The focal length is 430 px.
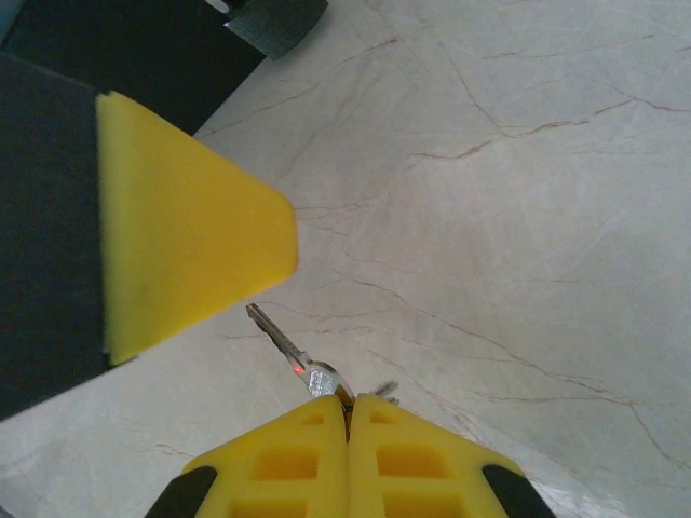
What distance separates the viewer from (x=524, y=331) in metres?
0.13

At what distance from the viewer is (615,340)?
0.12m

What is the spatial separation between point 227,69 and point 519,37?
0.12 meters

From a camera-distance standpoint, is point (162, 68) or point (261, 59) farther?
point (261, 59)

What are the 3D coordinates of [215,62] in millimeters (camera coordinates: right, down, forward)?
(-53, -84, 178)

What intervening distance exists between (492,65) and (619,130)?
44 mm

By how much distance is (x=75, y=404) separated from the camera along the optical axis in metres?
0.26

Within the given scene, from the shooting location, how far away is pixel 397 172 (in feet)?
0.51

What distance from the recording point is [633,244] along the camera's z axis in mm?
119

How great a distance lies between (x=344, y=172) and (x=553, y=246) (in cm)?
8.0

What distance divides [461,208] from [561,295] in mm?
42

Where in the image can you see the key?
[279,338]

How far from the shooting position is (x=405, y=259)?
0.15 metres

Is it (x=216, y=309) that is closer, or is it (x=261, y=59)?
(x=216, y=309)

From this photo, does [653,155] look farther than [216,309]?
Yes

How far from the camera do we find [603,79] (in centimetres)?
12.4

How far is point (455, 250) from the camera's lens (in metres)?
0.14

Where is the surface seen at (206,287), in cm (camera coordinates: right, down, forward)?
(-2.0, 0.4, 6.3)
